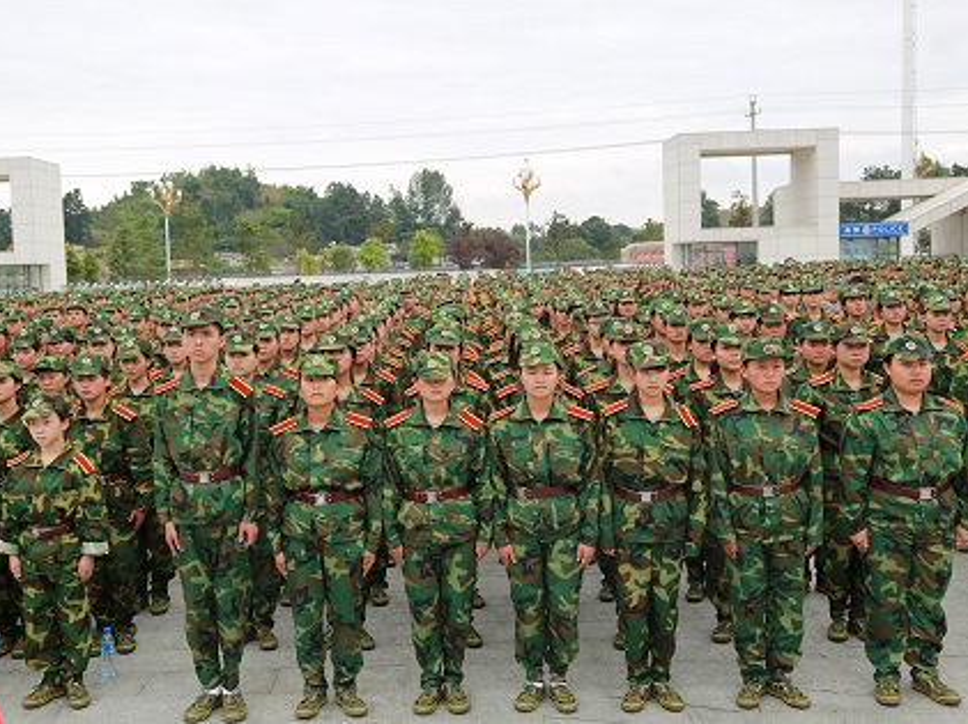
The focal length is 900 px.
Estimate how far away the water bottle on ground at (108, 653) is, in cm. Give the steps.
Opposite edges: (106, 625), (108, 681)
Actual size: about 35.6 cm
Size in the image = sqrt((108 - 106)^2 + (681 - 625)^2) = 56 px
Depth = focal length * actual size / size in the image = 900 * 35.6 / 56 = 572.1 cm
